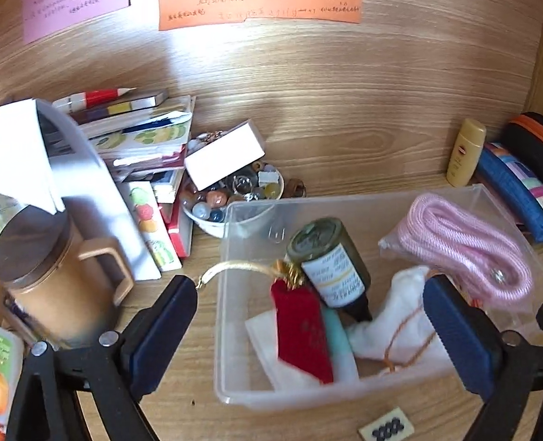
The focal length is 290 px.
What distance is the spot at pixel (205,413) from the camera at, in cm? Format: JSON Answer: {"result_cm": 18.3}
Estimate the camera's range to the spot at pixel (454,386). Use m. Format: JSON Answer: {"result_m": 0.173}
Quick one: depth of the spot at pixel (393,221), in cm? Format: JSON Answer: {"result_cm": 26.5}
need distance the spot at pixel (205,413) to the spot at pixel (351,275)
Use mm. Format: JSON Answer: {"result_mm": 156}
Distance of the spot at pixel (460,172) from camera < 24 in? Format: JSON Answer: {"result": true}
